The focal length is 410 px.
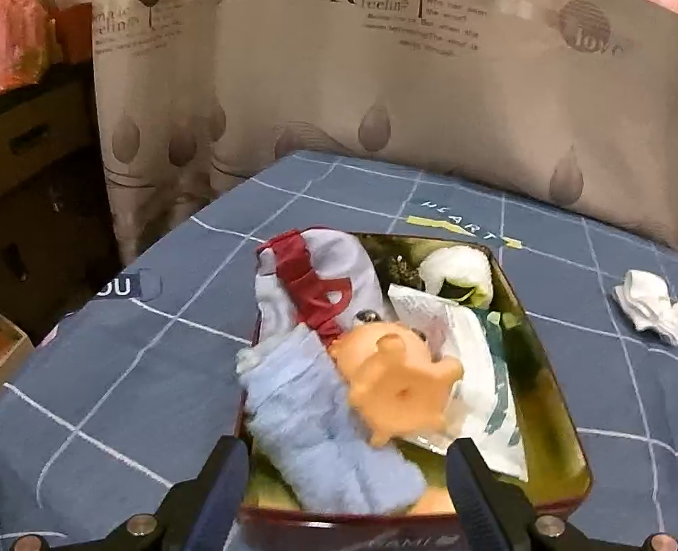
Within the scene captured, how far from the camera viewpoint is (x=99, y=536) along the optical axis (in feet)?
0.529

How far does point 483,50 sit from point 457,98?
8.2cm

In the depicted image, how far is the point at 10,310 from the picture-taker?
650 mm

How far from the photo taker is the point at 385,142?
60.1 centimetres

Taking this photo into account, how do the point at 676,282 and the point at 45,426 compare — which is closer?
the point at 45,426

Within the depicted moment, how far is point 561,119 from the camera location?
477 mm

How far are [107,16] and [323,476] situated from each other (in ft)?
2.147

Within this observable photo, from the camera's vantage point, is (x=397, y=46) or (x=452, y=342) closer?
(x=452, y=342)

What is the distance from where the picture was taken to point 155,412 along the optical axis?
0.775ft

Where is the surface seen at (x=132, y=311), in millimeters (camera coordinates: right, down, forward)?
(-173, 25, 314)

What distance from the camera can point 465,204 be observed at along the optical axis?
1.718 ft

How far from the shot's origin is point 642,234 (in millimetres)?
513

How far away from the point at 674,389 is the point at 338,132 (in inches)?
22.12

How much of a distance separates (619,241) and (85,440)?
0.649m

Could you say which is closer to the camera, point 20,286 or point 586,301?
point 586,301

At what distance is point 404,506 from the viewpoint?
165mm

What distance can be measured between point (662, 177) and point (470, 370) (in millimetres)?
519

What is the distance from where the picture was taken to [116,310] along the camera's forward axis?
312 mm

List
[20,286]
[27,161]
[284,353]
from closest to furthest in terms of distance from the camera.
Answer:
[284,353], [27,161], [20,286]

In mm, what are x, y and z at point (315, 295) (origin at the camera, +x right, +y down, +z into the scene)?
(-14, 12, 251)

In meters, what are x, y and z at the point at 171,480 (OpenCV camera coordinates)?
(-0.096, 0.112, 0.197)

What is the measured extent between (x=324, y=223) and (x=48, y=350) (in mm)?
308

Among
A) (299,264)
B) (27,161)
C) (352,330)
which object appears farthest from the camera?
(27,161)
